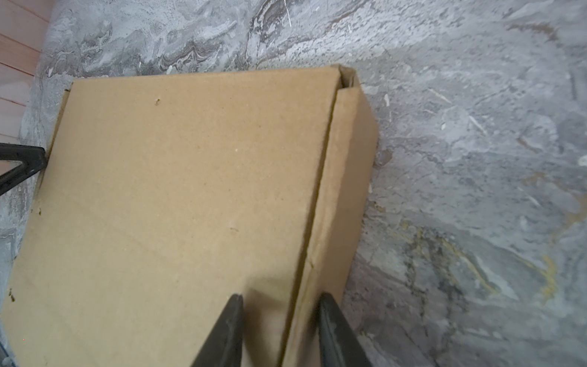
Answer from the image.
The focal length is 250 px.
what is distance of the point at (146, 332) to the camera
0.119 m.

what is distance of the point at (257, 349) to the camera
0.088 m.

what is distance of the point at (357, 366) to the camera
0.066 m.

what is distance of the point at (122, 305) to the camera
0.131 m.

what is distance of the point at (108, 301) to the camera
0.138 m.

what is distance of the point at (414, 21) to the camera
0.131 m.

For this image, is the point at (19, 153) less than 0.11 m away from the camera?
No.

